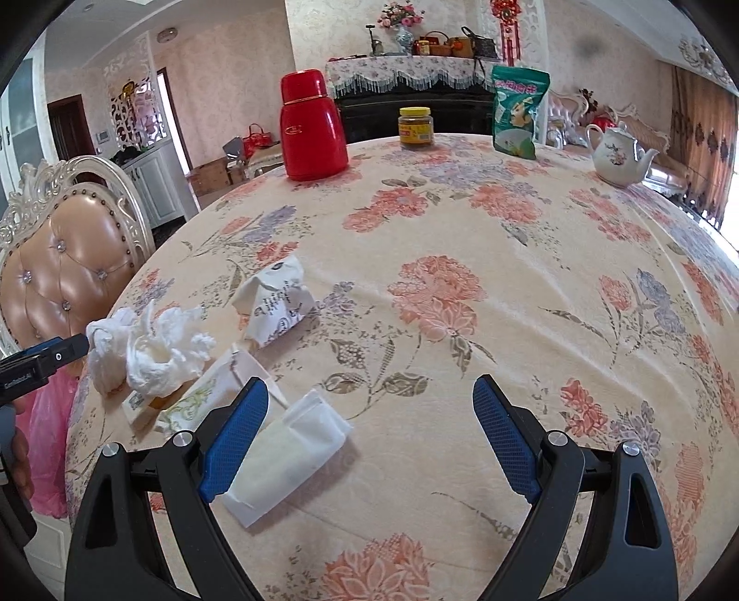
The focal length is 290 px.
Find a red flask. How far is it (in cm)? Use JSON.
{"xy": [311, 130], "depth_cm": 46.4}
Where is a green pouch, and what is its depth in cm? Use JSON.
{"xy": [519, 88], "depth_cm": 46.8}
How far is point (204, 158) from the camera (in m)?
3.127
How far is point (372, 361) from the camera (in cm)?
21.2
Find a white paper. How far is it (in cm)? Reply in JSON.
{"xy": [275, 299], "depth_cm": 21.5}
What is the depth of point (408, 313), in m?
0.238
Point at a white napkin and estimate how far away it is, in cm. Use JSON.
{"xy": [291, 449], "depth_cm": 14.2}
